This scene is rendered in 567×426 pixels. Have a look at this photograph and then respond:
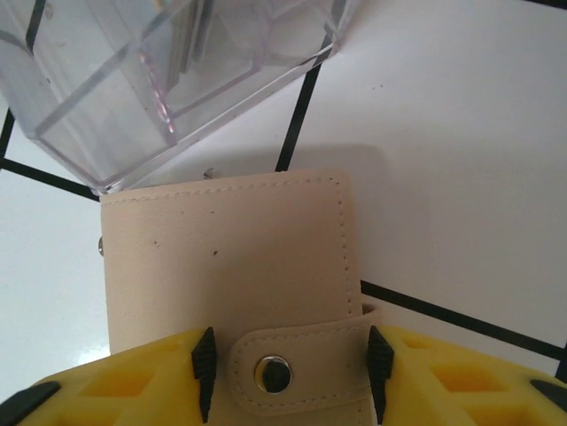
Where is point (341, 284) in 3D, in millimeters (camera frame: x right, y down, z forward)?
(16, 18, 94)

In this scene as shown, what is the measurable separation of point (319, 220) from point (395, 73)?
0.178 ft

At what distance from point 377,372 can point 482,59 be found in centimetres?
9.6

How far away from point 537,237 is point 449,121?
1.73 inches

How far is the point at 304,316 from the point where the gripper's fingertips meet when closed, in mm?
9

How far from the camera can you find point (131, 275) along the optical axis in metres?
0.10

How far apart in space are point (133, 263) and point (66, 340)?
0.05 m

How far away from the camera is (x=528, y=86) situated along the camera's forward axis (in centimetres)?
10.5

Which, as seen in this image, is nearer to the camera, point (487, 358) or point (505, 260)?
point (487, 358)

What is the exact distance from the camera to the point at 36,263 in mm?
124

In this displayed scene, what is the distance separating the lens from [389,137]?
0.11m

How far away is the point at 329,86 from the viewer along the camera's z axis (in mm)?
111

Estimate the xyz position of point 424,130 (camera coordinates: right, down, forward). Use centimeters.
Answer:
(4.4, -2.7, 10.8)

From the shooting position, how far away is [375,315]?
0.10 m

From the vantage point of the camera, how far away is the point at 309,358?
0.303ft

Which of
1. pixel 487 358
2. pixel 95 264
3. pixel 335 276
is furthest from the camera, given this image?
pixel 95 264

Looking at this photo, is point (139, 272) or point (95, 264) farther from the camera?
point (95, 264)

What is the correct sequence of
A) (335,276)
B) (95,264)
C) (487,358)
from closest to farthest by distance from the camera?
(487,358) < (335,276) < (95,264)

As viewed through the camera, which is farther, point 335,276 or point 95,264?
point 95,264

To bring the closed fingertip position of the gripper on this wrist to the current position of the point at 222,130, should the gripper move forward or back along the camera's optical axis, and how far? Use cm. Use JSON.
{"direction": "forward", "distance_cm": 2.2}

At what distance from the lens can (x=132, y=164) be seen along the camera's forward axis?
11.9 cm

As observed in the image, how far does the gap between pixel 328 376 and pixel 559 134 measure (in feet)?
0.32

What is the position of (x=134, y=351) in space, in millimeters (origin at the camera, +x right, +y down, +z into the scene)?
(-33, 30, 76)

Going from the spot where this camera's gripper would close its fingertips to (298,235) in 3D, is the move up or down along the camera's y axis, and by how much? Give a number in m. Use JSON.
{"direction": "up", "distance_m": 0.029}

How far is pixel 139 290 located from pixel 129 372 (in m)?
0.03

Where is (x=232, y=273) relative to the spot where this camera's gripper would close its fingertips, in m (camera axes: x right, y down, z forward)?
(-0.016, -0.019, 0.002)

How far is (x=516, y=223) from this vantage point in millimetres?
105
